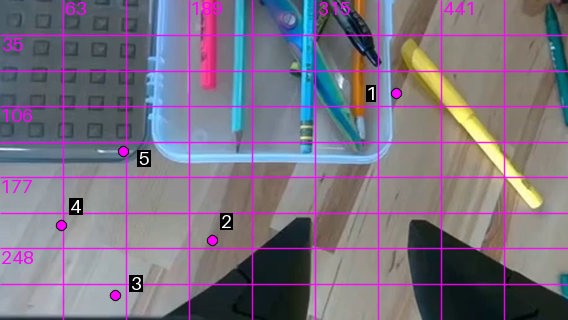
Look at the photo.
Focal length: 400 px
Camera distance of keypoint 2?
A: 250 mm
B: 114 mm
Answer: A
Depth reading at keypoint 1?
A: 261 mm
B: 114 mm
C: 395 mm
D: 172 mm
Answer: A
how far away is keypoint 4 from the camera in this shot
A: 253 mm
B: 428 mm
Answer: A
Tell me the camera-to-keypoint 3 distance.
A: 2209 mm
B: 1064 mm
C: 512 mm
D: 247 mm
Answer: D
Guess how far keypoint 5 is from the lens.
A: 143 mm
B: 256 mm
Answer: B
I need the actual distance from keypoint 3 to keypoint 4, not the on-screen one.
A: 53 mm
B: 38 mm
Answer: A
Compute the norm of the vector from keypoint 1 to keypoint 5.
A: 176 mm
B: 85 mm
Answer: A
